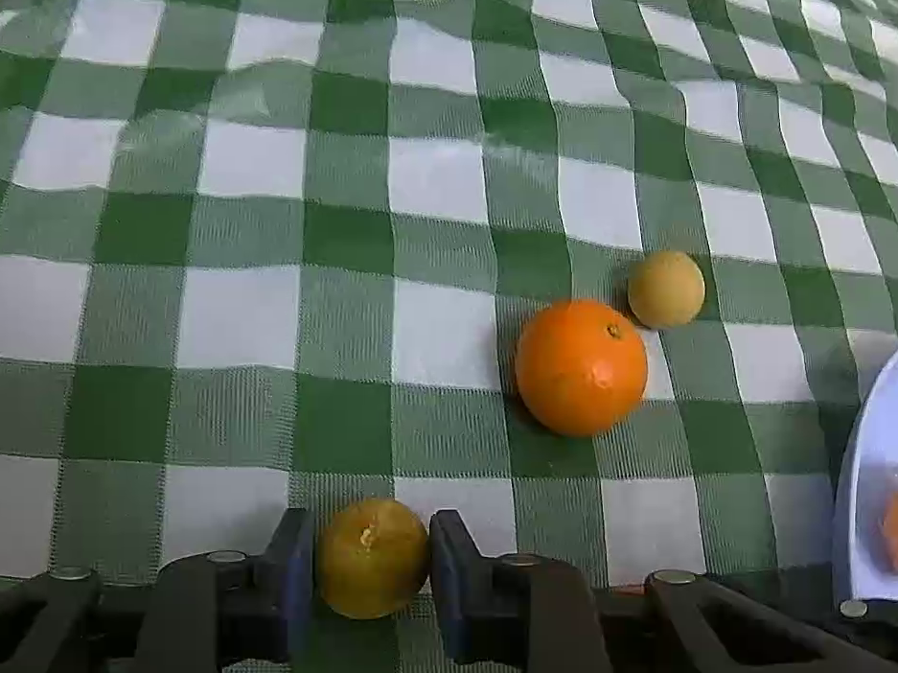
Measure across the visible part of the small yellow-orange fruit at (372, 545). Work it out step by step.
Real size ≈ 2.6 cm
Edges: (372, 498), (372, 619)
Size in the image = 619 - 498 = 121 px
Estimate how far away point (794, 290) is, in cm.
23.8
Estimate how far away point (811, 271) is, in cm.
24.3
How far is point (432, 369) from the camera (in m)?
0.198
